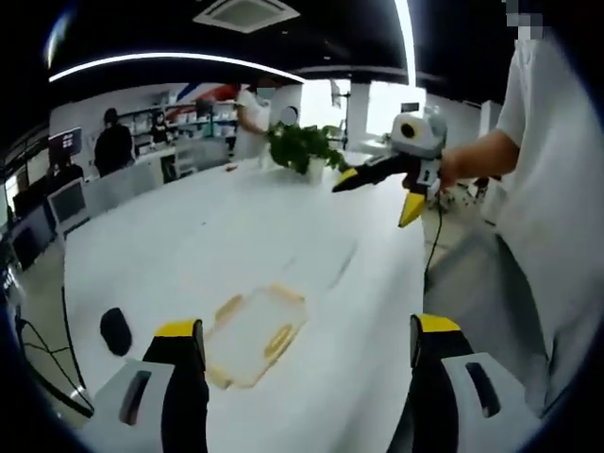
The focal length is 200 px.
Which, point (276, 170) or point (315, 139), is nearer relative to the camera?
point (315, 139)

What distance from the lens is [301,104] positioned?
16.422ft

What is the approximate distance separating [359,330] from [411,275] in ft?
0.652

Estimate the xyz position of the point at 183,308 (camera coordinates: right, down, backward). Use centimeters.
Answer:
(-21.7, 14.3, -28.3)

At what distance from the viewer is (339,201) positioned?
0.735 meters

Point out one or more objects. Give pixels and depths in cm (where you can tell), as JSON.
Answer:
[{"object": "clear plastic food container", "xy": [253, 332]}, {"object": "potted plant", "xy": [304, 146], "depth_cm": 81.7}, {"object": "white table", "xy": [189, 245], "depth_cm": 44.1}]

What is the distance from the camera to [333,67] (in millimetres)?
4023

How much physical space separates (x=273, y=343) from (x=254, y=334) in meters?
0.054

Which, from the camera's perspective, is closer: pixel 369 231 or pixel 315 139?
pixel 369 231

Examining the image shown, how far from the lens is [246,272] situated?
0.384m

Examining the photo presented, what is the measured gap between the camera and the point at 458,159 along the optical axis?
0.270 m

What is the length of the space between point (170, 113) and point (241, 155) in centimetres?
379.3

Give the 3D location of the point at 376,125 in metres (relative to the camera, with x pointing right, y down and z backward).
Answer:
(1.783, -2.607, -4.477)

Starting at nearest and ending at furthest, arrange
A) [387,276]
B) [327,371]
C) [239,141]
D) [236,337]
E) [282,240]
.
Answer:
1. [327,371]
2. [236,337]
3. [387,276]
4. [282,240]
5. [239,141]

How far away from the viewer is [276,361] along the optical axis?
0.747ft

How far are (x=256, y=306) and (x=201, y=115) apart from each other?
4.490 metres

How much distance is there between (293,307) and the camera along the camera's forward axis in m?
0.317

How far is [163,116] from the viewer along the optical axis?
3.154m
